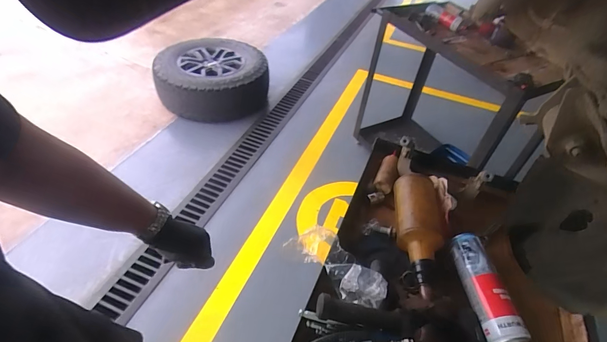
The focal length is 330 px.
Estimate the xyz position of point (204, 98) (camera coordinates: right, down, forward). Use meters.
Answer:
(-0.650, -0.478, 2.192)

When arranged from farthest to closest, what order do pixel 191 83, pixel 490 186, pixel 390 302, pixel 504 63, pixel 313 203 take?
pixel 191 83
pixel 313 203
pixel 504 63
pixel 490 186
pixel 390 302

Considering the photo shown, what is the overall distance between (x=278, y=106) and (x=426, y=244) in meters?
2.132

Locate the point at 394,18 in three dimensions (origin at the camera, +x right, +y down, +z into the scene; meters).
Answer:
(0.449, -0.753, 1.646)

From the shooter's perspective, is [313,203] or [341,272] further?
[313,203]

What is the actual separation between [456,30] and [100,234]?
188.3 centimetres

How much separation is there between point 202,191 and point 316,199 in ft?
2.114

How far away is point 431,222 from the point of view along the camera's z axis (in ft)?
2.101

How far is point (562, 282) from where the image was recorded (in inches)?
13.91

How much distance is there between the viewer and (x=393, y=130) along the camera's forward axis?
2.213 metres

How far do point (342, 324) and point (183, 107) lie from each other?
2048mm

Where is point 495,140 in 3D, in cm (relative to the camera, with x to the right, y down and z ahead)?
(73.2, -11.5, 126.9)

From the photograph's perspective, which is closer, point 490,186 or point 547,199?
point 547,199

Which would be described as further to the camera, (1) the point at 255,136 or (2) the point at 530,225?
(1) the point at 255,136

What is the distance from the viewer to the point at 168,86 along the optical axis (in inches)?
87.55

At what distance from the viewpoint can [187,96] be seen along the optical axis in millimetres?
2199

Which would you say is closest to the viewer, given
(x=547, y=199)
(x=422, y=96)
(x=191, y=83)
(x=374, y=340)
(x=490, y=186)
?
(x=547, y=199)

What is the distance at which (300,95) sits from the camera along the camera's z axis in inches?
112.07

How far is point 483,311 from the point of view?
55.9 centimetres

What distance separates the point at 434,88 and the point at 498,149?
131.8 centimetres

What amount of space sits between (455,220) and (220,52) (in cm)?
235.5

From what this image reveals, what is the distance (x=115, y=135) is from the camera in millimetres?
2255

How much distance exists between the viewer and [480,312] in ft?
1.845
